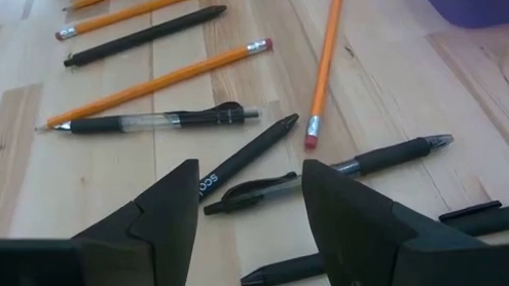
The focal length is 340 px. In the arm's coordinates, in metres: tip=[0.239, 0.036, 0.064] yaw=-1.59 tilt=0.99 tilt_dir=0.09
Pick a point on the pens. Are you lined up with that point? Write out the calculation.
Pens: pixel (246, 158)
Going straight down, the gripper lands at: (267, 238)
Error right in the picture ≈ -0.008 m
Error up in the picture ≈ 0.045 m
Picture right, in the arm's axes = (cos(yaw), sin(yaw)) = (cos(-1.59), sin(-1.59)) = (-0.019, -1.000)
Picture up, in the arm's axes = (-sin(yaw), cos(yaw)) = (1.000, -0.019)
Move = error right * picture right + error up * picture up = -0.008 * (-0.019, -1.000) + 0.045 * (1.000, -0.019) = (0.045, 0.007) m
New position = tip + move = (0.239, 0.036) + (0.045, 0.007) = (0.284, 0.043) m
Distance to move = sqrt(0.045^2 + 0.007^2) = 0.046 m
Lined up (within 0.02 m)? 0.046 >= 0.02, so no
